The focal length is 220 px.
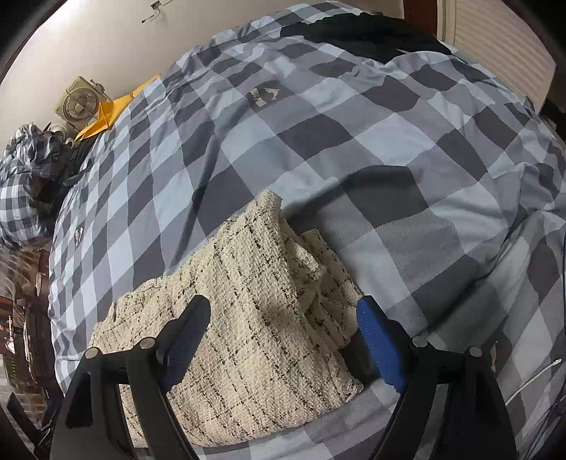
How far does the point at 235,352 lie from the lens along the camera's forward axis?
14.6cm

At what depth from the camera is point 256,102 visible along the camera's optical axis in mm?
313

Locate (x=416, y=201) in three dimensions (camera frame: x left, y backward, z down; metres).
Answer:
(-0.137, -0.192, -0.041)

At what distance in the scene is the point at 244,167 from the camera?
270 mm

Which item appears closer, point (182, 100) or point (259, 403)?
point (259, 403)

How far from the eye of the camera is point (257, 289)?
0.14 meters

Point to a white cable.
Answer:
(533,378)

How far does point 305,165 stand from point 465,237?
19.6 centimetres

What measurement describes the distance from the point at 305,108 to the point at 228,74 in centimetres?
27.7

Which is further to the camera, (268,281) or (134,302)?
(134,302)

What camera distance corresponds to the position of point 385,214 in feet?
0.66

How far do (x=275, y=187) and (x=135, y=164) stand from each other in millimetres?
363

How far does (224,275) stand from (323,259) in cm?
9.3

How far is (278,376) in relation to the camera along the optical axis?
0.13 meters

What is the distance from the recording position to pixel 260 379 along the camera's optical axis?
136mm

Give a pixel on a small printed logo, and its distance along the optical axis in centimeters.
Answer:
(263, 95), 31.5 centimeters

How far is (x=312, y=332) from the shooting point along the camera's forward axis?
0.14 metres

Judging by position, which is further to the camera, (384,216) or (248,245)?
(384,216)

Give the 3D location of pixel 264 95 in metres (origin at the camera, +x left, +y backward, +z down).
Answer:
(0.032, -0.315, -0.252)
